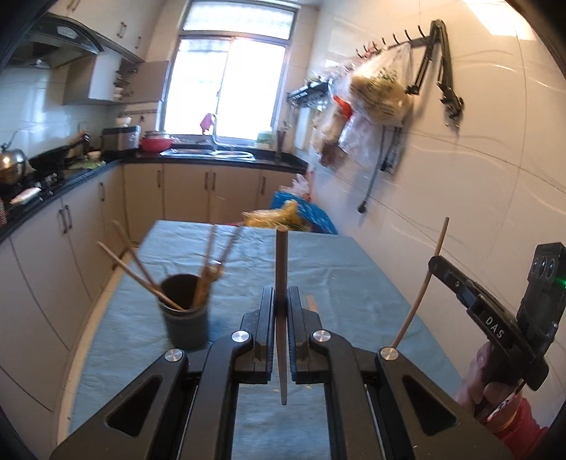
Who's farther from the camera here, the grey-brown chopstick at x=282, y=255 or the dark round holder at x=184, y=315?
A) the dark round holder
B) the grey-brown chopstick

A)

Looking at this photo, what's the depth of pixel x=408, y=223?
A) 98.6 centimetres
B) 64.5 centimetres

B)

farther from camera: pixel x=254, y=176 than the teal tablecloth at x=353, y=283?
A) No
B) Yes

B)

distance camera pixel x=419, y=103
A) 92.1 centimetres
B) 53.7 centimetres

B)

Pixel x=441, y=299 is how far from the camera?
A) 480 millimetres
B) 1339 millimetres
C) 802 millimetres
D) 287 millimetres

A)

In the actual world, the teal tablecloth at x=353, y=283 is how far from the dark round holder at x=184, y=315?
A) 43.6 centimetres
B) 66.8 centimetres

A)

